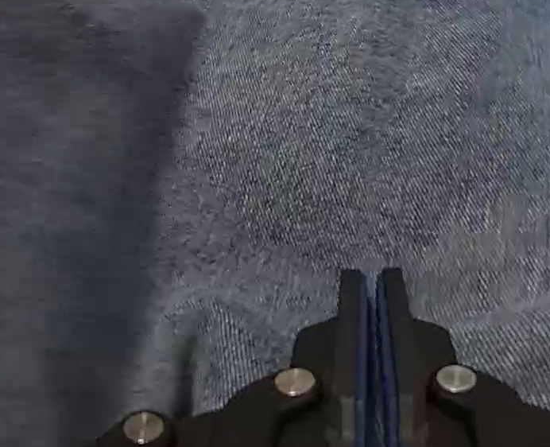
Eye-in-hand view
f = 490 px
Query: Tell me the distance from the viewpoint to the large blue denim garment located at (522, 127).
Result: 12.1 cm
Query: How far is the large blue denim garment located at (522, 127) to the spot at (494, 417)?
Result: 8.7 cm
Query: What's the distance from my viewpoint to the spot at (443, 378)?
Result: 7.7 cm
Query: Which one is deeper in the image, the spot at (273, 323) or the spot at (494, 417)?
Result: The spot at (273, 323)
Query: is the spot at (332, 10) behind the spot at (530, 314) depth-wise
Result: Yes
